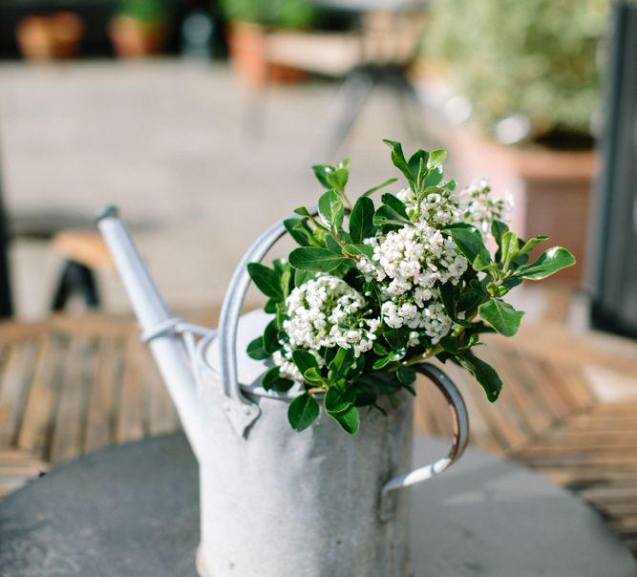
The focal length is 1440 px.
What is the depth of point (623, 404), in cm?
165.9
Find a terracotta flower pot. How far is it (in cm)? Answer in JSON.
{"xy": [535, 189], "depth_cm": 293.2}
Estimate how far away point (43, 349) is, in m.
1.787
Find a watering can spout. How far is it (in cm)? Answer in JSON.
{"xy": [157, 325], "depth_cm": 118.8}
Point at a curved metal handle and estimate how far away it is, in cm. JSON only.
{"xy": [230, 324], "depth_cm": 105.1}
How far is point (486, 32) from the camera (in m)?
3.054
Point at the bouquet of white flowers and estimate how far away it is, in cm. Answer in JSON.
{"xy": [391, 289], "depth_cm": 98.9}
